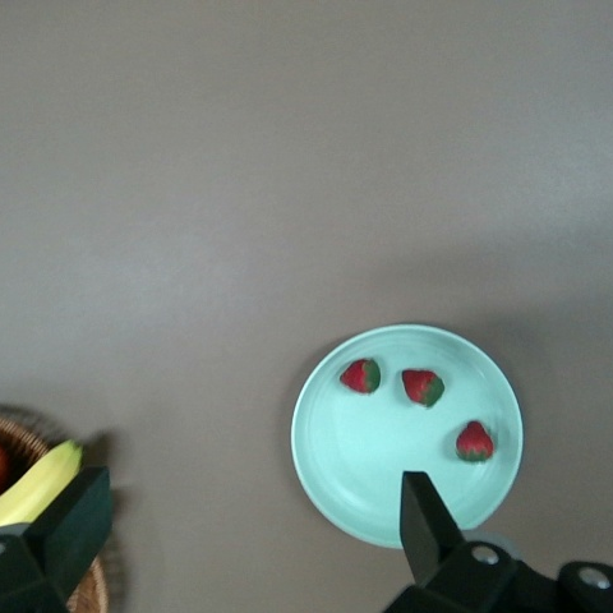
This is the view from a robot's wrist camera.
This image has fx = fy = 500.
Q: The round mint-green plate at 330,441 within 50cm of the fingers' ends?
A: Yes
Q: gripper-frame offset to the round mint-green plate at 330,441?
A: Right: 4.9cm, then down: 8.1cm, then forward: 28.3cm
